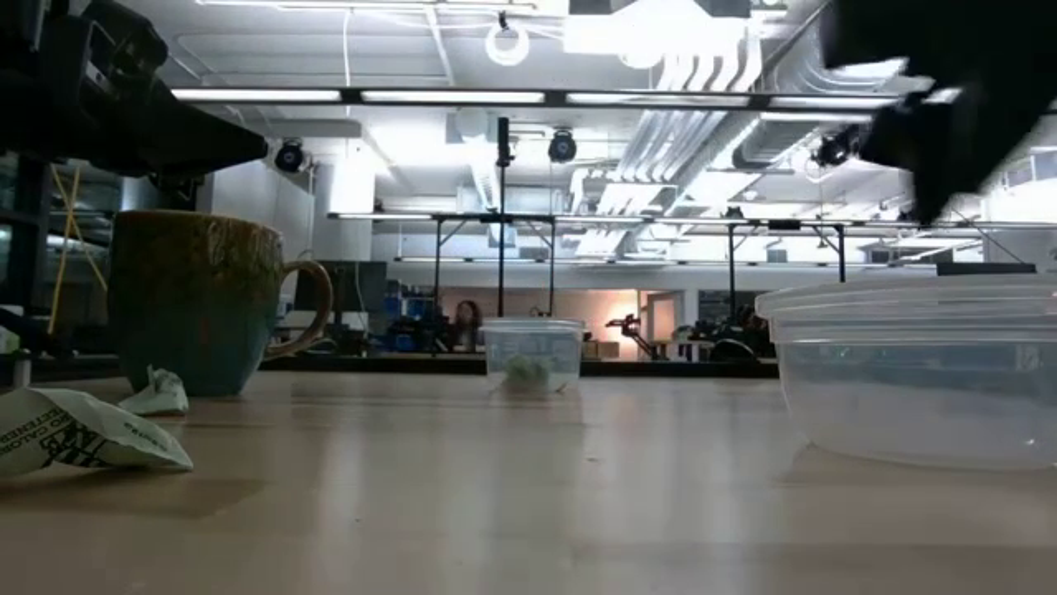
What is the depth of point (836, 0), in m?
0.300
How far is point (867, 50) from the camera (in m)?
0.316
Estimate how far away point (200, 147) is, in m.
0.379
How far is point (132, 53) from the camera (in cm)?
39.0
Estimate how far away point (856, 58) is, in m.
0.323
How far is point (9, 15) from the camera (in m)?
0.360
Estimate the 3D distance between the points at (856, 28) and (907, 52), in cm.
4.3
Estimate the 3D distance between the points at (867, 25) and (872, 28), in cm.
0.5
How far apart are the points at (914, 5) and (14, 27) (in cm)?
55.6
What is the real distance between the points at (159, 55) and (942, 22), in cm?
52.4
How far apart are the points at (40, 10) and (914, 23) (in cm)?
56.7
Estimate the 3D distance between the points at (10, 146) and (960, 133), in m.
0.571
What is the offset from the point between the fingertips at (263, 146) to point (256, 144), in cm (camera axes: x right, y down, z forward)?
0.2, 0.3, -1.3
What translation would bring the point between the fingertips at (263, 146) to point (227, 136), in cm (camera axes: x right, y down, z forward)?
-1.5, -0.1, -2.3
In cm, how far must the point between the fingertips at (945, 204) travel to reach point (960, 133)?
3.6
